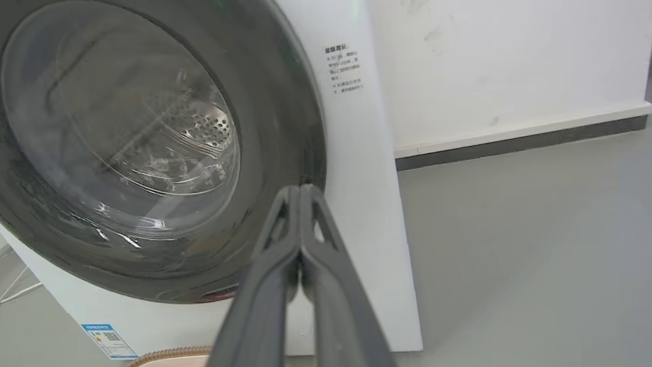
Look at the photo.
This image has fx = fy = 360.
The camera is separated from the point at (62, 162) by 0.463m.
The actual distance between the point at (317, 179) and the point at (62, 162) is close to 0.377m.
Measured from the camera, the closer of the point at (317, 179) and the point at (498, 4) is the point at (317, 179).
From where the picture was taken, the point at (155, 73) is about 0.387m away.
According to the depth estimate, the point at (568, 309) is 0.627m from the camera.
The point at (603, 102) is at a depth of 0.966m.
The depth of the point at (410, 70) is 0.937m.
